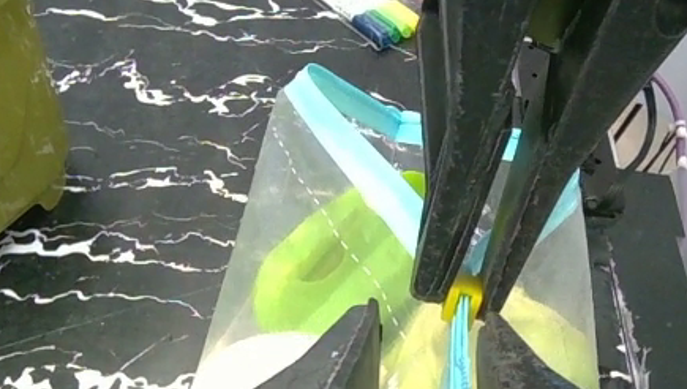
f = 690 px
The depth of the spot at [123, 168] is 0.506 meters.
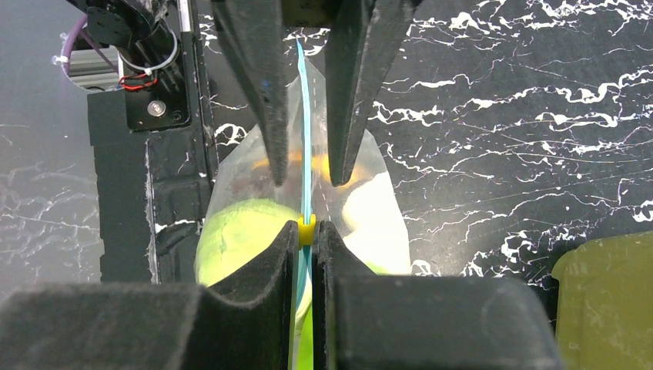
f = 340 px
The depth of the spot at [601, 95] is 0.460 meters.
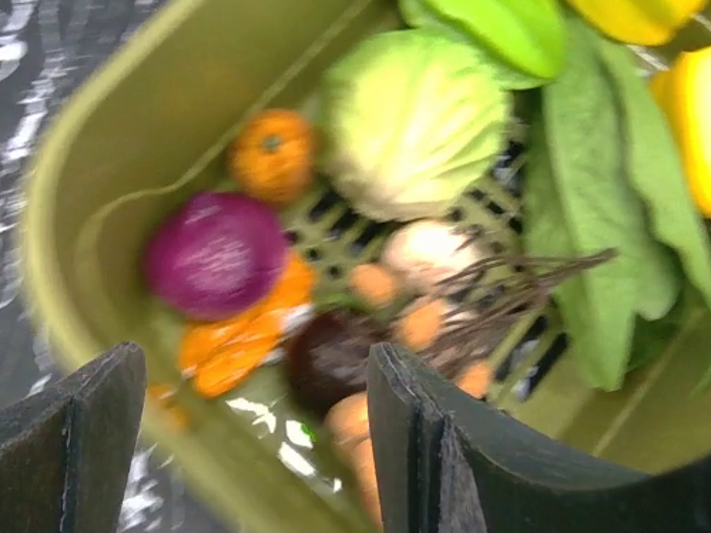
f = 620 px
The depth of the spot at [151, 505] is 0.337 meters.
